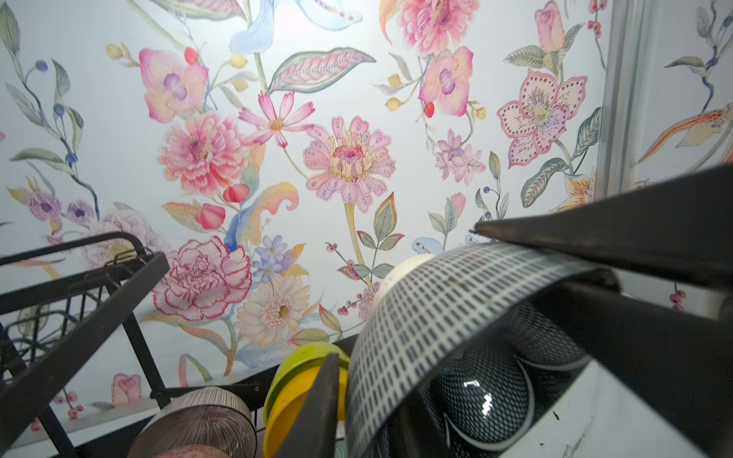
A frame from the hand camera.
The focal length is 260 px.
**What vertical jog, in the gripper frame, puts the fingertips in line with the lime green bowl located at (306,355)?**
down 15.7 cm

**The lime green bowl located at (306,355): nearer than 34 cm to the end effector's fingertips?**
yes

